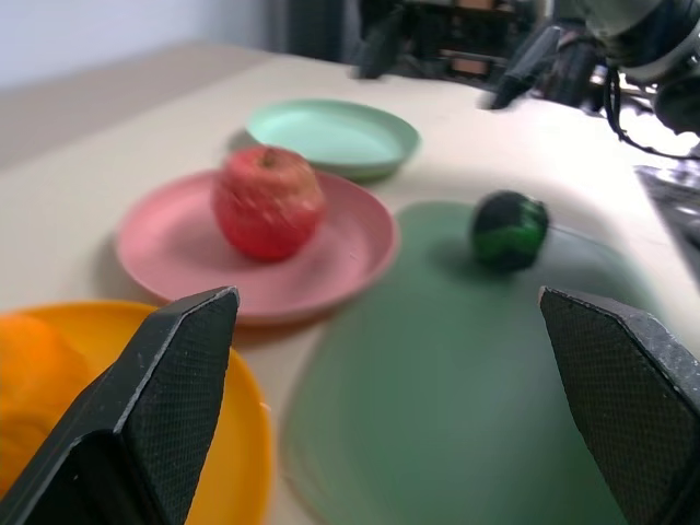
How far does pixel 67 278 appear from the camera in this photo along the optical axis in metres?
0.272

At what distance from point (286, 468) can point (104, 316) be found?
12.9cm

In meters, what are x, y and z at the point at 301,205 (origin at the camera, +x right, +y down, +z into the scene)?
(-0.031, -0.038, 0.277)

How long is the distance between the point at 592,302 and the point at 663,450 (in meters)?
0.029

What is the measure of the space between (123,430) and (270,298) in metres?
0.216

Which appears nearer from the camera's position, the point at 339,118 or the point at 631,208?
the point at 631,208

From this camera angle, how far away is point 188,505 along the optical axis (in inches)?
2.82

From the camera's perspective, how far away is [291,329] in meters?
0.258

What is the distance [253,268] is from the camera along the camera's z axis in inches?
11.56

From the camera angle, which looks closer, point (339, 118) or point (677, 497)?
point (677, 497)

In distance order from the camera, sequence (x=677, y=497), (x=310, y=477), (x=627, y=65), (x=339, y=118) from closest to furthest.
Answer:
(x=677, y=497) → (x=310, y=477) → (x=627, y=65) → (x=339, y=118)

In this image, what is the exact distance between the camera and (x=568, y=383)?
0.089 metres

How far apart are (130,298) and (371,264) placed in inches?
6.12

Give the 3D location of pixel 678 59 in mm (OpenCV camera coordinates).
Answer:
(248, -154, 322)

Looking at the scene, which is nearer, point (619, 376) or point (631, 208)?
point (619, 376)

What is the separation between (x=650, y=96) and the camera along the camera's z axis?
0.368 meters

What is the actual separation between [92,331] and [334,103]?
421mm

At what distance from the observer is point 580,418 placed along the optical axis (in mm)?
85

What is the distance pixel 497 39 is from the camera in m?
0.252

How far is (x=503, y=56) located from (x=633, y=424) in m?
0.243

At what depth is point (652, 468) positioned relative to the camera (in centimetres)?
6.4

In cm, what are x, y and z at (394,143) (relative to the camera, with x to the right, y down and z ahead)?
(5.1, -13.9, 49.9)

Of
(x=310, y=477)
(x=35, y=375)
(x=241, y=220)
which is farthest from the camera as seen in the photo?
(x=241, y=220)
